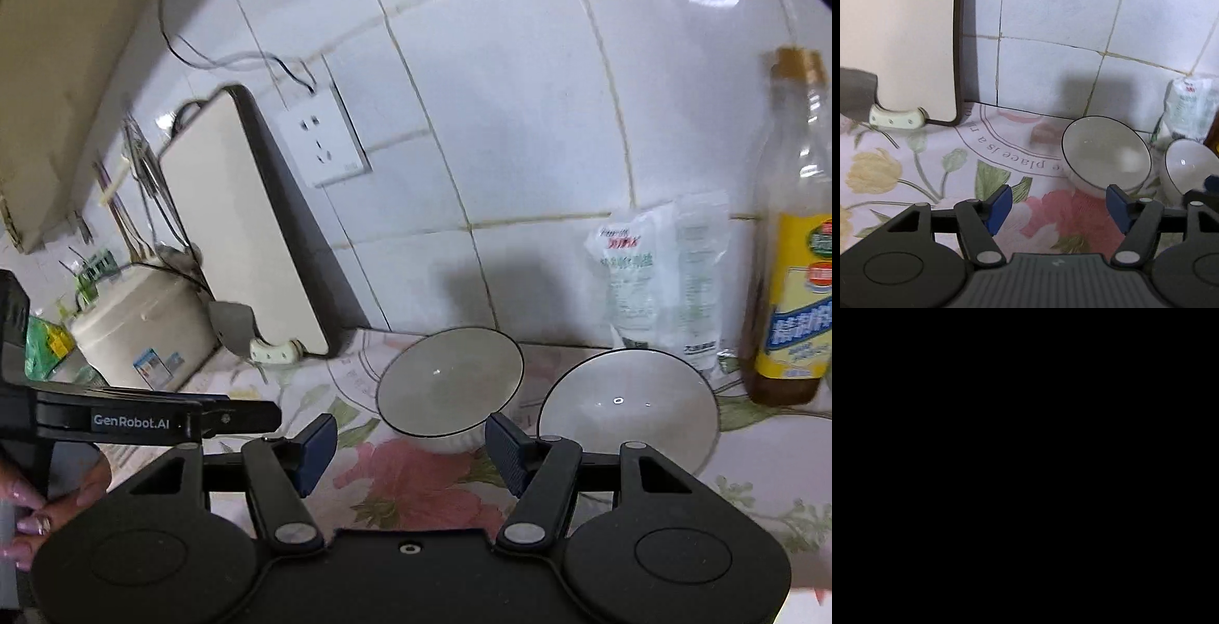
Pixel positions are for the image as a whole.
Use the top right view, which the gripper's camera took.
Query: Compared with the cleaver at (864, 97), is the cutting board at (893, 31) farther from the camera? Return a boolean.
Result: False
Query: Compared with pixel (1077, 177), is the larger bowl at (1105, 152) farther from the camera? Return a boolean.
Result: True
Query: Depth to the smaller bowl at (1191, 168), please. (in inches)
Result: Relative to the camera, the smaller bowl at (1191, 168) sits at a depth of 12.1 inches.
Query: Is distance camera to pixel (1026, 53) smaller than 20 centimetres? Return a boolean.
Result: False
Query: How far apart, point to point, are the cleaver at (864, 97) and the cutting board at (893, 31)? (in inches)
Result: A string stretched from the cleaver at (864, 97) to the cutting board at (893, 31) would measure 5.3 inches.
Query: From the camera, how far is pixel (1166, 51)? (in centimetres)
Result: The camera sees pixel (1166, 51) at a depth of 28.0 centimetres.
